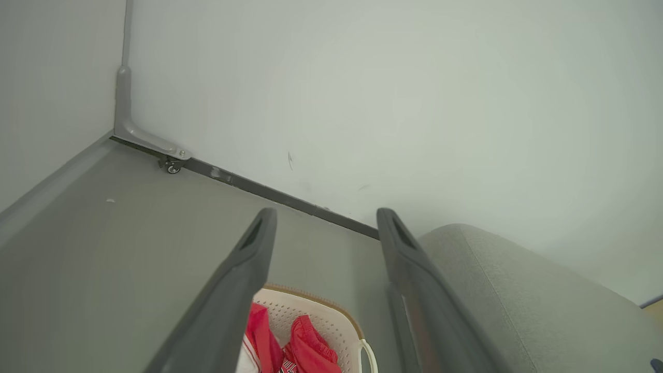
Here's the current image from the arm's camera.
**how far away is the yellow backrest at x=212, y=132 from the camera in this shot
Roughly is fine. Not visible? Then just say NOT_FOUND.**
NOT_FOUND

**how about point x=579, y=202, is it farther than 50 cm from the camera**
Yes

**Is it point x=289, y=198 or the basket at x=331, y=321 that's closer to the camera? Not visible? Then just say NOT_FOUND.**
The basket at x=331, y=321

